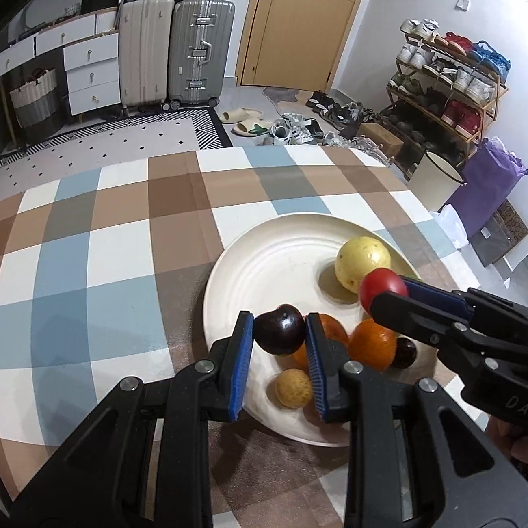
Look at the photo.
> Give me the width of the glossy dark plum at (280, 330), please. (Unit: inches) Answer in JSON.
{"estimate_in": 1.0}
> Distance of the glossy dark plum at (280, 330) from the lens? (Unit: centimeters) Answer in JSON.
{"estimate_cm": 11.7}
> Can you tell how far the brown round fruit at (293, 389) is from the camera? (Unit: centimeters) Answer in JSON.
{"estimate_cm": 13.8}
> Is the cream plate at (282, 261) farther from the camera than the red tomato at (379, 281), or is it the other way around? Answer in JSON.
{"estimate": "cream plate"}
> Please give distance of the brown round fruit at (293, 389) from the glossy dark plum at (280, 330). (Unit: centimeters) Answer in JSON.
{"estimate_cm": 5.2}
